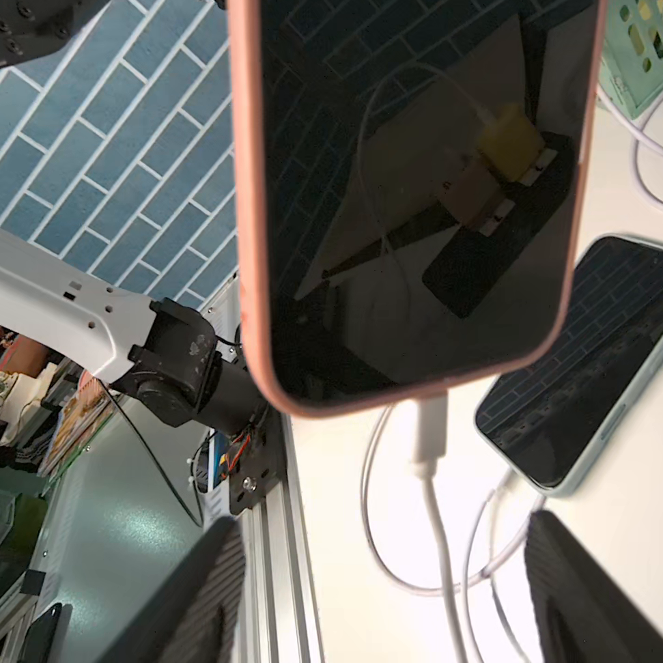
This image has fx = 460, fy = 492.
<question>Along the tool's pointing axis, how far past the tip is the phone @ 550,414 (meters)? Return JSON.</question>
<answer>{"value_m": 0.143}</answer>
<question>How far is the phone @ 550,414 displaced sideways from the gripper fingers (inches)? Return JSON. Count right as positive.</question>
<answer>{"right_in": 4.0}</answer>
